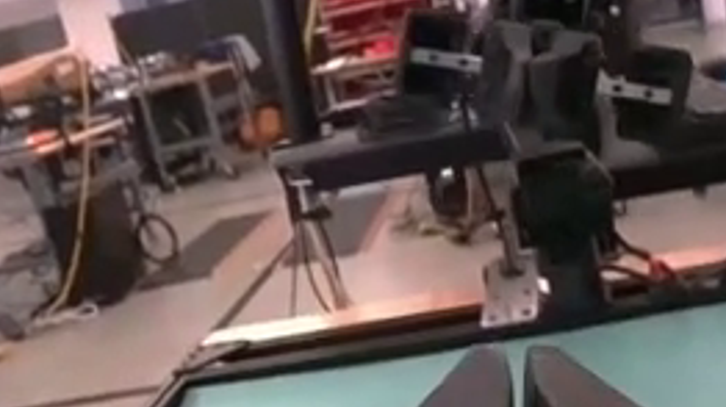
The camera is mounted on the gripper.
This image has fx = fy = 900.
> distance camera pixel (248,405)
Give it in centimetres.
The camera is 78.2 cm from pixel (248,405).
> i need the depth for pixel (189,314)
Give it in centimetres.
Roughly 398.2 cm.
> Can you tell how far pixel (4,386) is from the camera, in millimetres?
Depth: 3631 mm.
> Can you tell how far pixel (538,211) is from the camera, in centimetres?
75.8 cm or so.
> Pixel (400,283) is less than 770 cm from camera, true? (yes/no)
yes
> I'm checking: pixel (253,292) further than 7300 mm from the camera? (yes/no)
no
